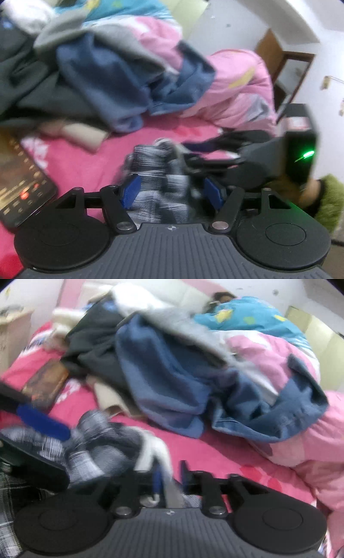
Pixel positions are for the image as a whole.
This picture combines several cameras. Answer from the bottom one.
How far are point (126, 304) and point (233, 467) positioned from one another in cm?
43.7

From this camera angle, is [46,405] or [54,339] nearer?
[46,405]

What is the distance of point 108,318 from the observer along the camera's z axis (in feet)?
0.95

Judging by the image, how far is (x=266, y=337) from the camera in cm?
43.8

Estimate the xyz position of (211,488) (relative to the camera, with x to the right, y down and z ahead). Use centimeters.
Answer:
(2.1, 3.1, 7.5)

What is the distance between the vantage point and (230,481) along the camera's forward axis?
0.264ft

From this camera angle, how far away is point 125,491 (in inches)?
2.75

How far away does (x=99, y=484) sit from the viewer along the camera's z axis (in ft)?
0.24

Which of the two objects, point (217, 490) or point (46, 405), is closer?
point (217, 490)

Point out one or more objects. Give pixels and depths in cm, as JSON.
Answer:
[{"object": "pink quilt", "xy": [301, 440], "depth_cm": 21.7}, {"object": "plaid garment", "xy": [103, 437], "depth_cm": 12.2}, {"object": "person", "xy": [223, 297], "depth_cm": 75.0}]

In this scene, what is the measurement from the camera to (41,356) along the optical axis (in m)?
0.25

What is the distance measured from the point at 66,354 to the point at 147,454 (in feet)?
0.81

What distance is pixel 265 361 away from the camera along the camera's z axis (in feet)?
0.95

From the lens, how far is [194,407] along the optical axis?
23.1 cm

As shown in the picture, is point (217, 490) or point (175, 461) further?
point (175, 461)

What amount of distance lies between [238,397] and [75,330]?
1.150 ft

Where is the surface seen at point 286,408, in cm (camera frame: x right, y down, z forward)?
(19.5, -2.9, 21.9)

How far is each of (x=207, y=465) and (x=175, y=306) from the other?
1.03 m
